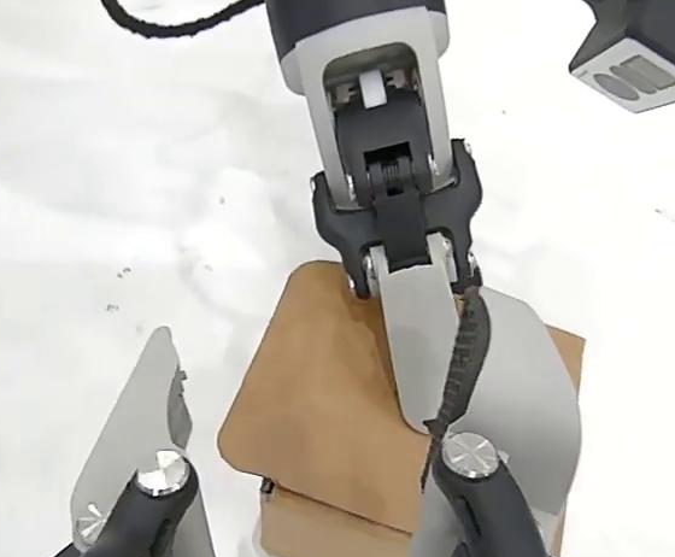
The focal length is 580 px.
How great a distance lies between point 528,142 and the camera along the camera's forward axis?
1.202 feet

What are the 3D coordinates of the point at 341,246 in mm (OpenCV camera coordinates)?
(-1, -8, 178)

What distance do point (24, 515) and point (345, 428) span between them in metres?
0.145

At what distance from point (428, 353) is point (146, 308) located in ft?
0.550

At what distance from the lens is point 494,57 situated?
0.415 m

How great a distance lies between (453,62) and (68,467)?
33.9 cm

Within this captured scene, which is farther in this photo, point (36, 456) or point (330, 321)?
point (36, 456)

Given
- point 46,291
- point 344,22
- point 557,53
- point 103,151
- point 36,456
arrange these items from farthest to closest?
point 557,53
point 103,151
point 46,291
point 36,456
point 344,22

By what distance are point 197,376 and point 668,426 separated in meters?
0.217

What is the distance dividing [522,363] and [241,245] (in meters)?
0.222

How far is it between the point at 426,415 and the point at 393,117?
3.38 inches

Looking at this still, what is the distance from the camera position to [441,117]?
174 mm

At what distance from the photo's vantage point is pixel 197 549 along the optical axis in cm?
8.6

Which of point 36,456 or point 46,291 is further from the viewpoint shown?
point 46,291

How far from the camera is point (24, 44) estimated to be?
383mm

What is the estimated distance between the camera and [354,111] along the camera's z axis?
17.8 cm

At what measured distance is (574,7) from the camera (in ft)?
1.512

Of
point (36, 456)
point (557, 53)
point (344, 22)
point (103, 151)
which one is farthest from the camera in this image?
point (557, 53)

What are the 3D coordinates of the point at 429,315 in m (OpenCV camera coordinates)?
(0.022, 0.011, 0.154)

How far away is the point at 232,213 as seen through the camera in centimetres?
31.4

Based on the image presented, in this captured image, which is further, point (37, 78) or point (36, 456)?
point (37, 78)

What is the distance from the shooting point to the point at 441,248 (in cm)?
16.9

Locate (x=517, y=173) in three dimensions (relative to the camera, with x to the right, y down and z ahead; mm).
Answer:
(103, -60, 351)
